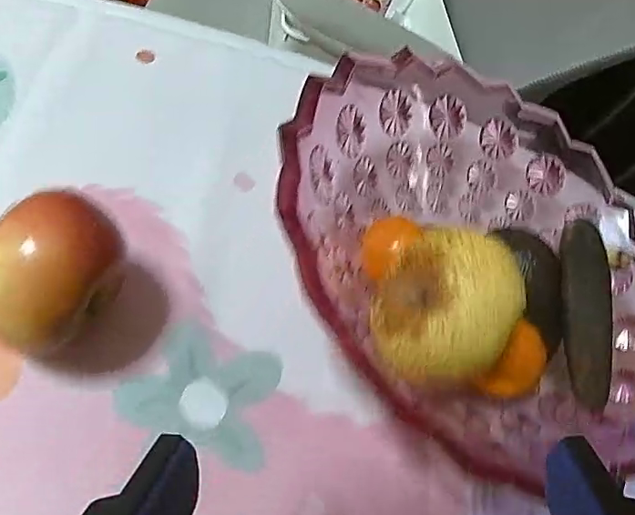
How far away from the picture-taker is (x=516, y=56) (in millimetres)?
587

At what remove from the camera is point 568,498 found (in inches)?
3.63

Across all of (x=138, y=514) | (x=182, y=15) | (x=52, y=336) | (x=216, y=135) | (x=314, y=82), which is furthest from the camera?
(x=182, y=15)

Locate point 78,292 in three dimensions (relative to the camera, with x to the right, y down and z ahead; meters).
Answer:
(-0.088, 0.012, 0.193)

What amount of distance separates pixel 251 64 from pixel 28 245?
0.782ft

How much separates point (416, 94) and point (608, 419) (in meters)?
0.228

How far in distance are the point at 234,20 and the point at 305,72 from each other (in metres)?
0.398

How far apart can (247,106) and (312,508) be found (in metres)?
0.243

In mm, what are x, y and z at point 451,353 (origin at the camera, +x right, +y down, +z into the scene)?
(54, 39, 220)

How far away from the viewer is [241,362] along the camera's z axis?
0.857 feet

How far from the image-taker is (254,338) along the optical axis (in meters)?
0.270

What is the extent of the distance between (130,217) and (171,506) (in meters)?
0.206

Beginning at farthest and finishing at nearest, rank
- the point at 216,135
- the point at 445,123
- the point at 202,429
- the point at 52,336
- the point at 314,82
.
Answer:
the point at 445,123 > the point at 216,135 > the point at 314,82 > the point at 202,429 > the point at 52,336

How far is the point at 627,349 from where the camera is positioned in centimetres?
31.6

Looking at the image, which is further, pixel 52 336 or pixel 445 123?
pixel 445 123

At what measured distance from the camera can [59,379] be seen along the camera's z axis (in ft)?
0.725

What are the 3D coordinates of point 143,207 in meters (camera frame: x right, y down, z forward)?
(-0.091, -0.026, 0.283)

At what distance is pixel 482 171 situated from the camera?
37.3 cm

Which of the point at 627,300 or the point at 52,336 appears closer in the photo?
the point at 52,336

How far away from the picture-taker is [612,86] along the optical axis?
0.790m

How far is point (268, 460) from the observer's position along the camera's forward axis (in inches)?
9.46

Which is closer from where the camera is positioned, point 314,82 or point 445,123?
point 314,82

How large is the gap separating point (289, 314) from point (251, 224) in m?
0.056
